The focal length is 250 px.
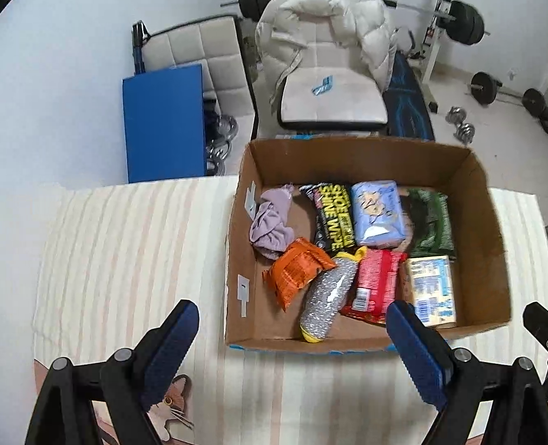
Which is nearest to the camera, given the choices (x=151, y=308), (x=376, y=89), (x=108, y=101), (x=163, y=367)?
(x=163, y=367)

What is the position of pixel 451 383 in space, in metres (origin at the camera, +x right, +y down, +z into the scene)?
(0.058, 0.054, 0.056)

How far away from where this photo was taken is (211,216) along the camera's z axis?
45.5cm

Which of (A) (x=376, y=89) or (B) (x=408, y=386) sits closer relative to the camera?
(B) (x=408, y=386)

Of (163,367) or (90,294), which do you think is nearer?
(163,367)

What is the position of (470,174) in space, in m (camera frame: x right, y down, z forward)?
(0.294, -0.076, 0.293)

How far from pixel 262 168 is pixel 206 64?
67.4 centimetres

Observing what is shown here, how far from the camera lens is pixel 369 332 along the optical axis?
1.030 ft

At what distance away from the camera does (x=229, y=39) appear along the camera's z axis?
0.697 metres

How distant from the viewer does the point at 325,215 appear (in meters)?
0.376

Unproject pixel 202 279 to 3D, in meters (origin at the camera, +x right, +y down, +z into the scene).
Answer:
(-0.121, 0.095, 0.409)

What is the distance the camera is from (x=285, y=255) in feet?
1.132

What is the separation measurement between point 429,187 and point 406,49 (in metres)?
1.736

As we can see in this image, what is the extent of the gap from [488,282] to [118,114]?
1035 millimetres

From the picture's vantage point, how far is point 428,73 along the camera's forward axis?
135.1 cm

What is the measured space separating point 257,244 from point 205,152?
62.3 centimetres

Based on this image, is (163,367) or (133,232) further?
(133,232)

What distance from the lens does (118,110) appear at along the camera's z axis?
2.230 ft

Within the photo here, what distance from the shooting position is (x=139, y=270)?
17.00 inches

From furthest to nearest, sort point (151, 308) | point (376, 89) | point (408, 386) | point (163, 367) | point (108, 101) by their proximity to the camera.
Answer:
1. point (376, 89)
2. point (108, 101)
3. point (151, 308)
4. point (408, 386)
5. point (163, 367)

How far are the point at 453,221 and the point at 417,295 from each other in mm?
156

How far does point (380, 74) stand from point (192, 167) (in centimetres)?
91.5

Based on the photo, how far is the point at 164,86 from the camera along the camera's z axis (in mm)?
744
